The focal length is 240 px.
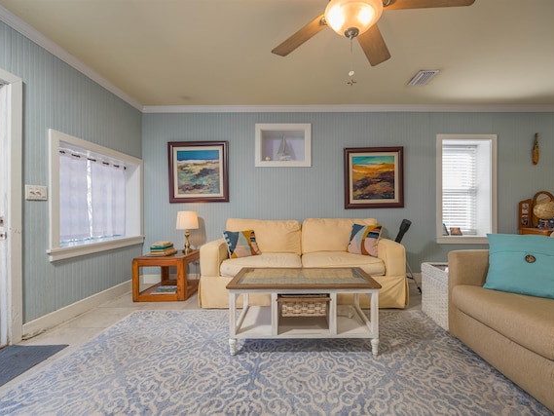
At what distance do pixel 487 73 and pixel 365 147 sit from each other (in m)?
1.45

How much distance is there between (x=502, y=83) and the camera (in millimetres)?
2717

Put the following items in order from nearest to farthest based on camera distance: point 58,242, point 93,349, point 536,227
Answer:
1. point 93,349
2. point 58,242
3. point 536,227

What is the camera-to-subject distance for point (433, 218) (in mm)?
3384

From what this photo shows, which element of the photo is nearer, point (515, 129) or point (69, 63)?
point (69, 63)

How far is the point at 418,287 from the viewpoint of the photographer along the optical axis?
9.18ft

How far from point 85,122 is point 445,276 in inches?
147

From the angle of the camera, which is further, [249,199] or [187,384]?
[249,199]

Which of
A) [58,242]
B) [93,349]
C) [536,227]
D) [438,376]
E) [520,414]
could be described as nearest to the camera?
[520,414]

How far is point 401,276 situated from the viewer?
7.94 ft

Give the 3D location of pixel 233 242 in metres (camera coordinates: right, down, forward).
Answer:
(-0.49, 0.39, 2.78)

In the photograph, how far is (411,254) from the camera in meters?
3.39

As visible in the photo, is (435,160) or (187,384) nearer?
(187,384)

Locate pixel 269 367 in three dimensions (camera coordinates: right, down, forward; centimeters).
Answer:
(-5, 102, 156)

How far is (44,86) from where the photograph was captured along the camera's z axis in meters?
2.19

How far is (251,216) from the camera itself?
3.50m

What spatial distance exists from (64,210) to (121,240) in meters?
0.70

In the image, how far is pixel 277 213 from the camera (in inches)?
137

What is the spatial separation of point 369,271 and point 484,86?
8.54ft

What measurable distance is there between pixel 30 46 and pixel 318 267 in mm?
3132

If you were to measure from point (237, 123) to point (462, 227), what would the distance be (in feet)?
12.1

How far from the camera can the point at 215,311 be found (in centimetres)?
249

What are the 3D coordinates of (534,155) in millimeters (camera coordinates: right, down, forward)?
(3628, -739, 3293)
